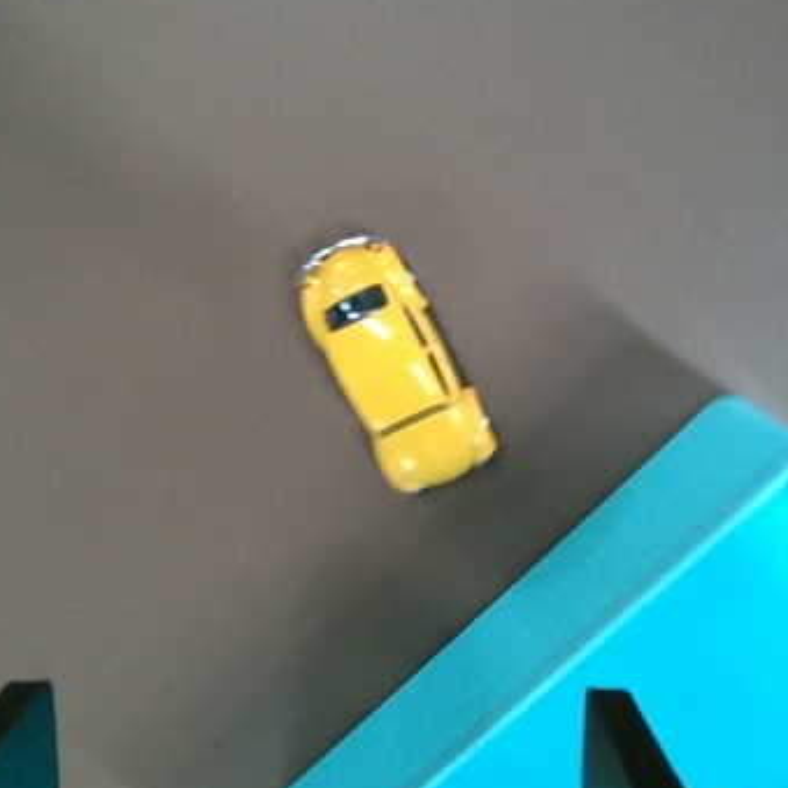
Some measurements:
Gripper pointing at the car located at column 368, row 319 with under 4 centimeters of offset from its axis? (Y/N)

N

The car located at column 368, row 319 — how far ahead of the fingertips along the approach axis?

around 187 millimeters

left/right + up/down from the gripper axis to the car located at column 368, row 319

right by 5 millimeters and up by 62 millimeters

